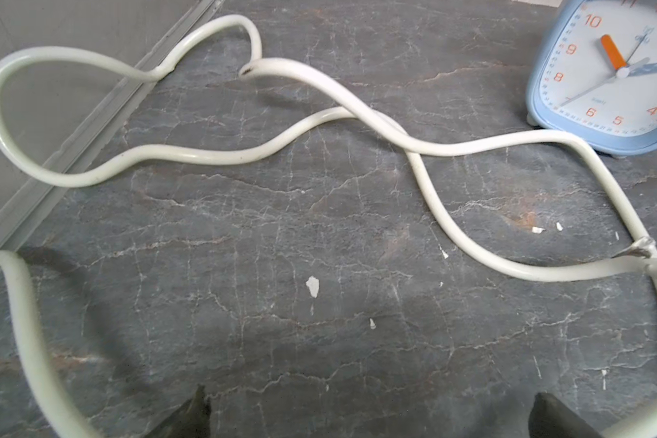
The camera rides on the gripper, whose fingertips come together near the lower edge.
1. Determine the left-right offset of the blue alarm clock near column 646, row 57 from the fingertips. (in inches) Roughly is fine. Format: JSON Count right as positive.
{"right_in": 6}
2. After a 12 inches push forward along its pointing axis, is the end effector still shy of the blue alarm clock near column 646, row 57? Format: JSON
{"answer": false}
